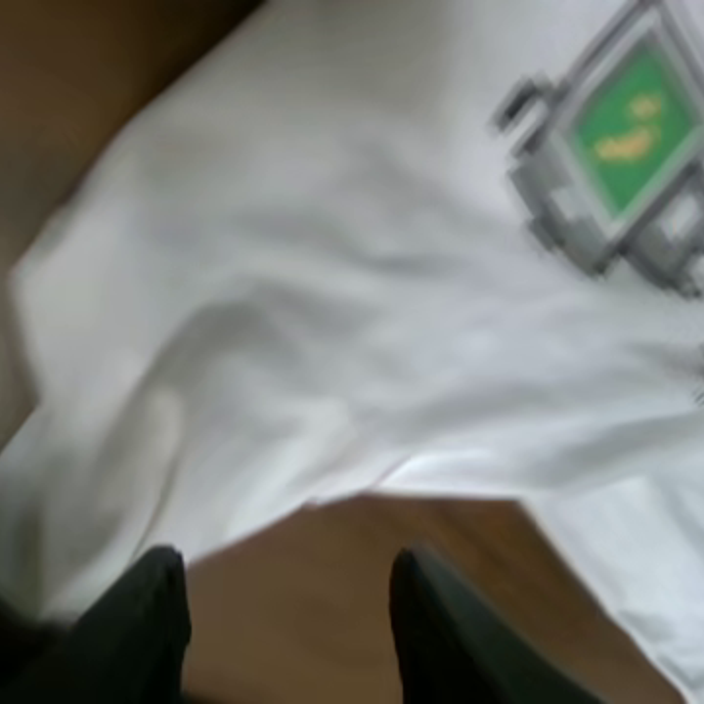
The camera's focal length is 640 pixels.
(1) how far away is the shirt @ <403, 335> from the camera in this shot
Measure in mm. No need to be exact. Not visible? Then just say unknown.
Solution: 283
